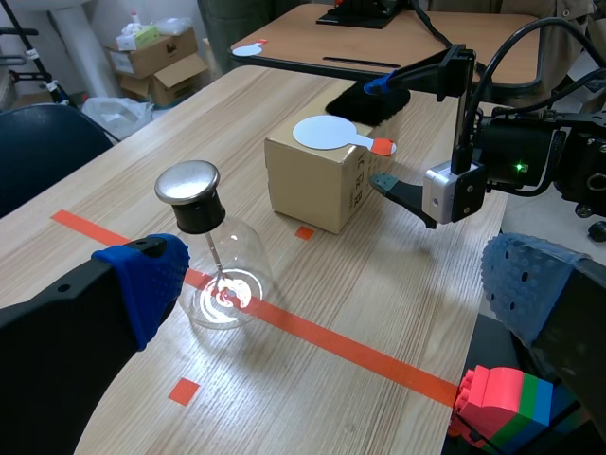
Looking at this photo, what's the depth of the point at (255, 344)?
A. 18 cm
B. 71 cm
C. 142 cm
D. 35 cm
D
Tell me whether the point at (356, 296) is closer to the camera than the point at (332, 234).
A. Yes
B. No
A
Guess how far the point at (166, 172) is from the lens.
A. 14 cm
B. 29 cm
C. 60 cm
B
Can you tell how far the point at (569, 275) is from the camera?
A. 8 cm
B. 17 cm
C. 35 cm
A
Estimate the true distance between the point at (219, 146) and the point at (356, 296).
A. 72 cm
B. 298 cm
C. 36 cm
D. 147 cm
C
